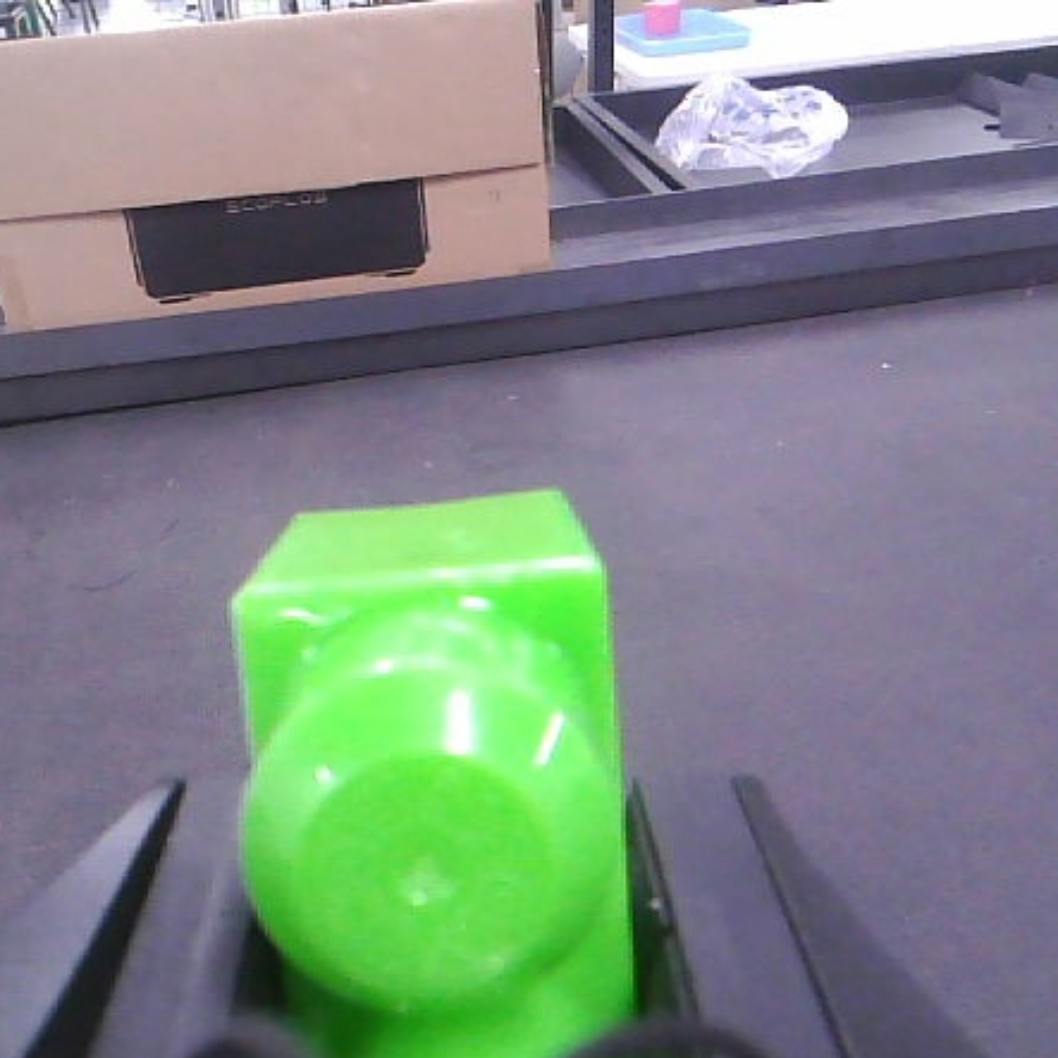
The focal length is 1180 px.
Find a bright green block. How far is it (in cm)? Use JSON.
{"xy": [431, 720], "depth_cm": 8.6}
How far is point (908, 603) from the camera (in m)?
0.728
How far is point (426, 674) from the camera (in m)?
0.090
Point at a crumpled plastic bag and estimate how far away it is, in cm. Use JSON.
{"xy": [741, 120], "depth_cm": 189.7}
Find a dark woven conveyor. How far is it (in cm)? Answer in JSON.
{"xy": [896, 526], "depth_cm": 80.1}
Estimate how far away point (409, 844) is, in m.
0.083
